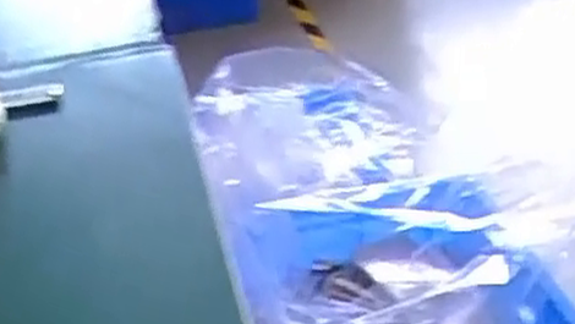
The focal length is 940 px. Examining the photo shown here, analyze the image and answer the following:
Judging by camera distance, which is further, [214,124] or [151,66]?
[214,124]

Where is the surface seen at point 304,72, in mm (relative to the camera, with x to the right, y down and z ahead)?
(30, -165, 1739)

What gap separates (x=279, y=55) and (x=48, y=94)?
3.822ft

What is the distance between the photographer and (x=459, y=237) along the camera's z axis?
106.0cm

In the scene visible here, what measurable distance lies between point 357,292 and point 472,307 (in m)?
0.14

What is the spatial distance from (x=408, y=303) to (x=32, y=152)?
1.875 feet

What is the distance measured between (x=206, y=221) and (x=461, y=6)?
188.0 cm

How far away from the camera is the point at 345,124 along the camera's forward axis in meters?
1.55

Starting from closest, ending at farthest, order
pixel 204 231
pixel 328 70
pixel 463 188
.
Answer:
1. pixel 204 231
2. pixel 463 188
3. pixel 328 70

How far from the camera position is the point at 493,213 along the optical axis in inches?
41.30

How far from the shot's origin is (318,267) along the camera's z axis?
3.753ft

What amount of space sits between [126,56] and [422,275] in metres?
0.64

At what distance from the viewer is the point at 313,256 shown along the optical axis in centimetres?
114.3

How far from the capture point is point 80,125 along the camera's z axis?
0.53 metres

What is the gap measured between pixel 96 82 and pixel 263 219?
1.802 feet

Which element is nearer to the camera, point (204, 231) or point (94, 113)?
point (204, 231)

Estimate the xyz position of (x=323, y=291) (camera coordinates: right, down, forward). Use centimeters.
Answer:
(4.0, 14.6, 108.4)

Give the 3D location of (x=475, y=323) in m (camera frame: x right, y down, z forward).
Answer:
(0.200, 0.171, 1.029)

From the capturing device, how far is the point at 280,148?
1482mm

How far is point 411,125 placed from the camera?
5.297ft

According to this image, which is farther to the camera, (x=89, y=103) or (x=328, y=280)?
(x=328, y=280)

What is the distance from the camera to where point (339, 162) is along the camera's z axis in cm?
149.4

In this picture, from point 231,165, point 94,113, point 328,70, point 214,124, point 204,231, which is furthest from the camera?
point 328,70
